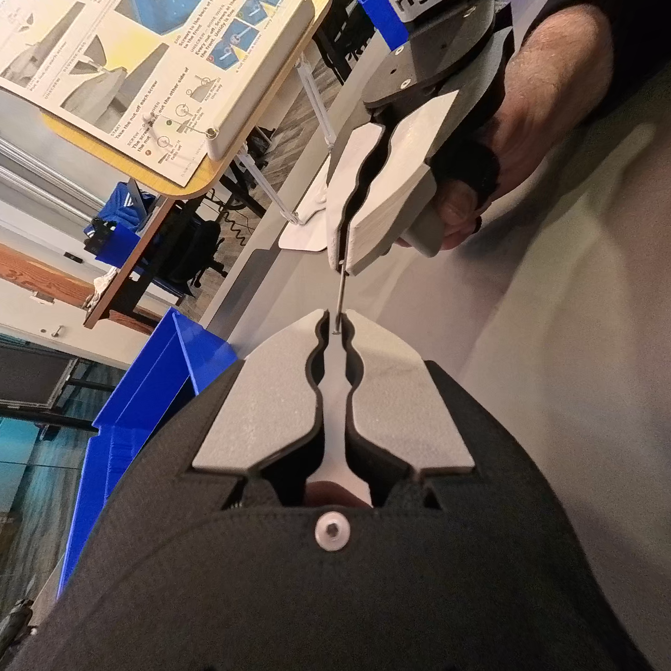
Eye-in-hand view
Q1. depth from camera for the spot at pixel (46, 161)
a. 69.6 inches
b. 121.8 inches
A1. b

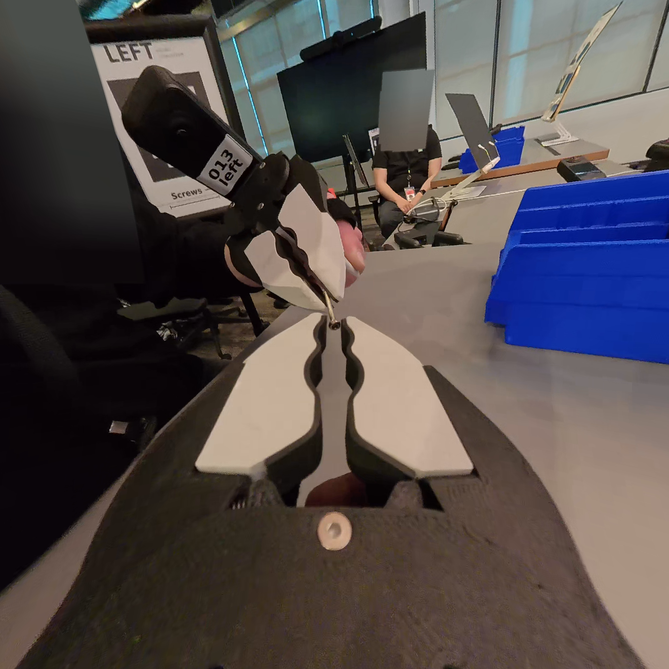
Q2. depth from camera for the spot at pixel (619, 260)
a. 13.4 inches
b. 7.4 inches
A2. b

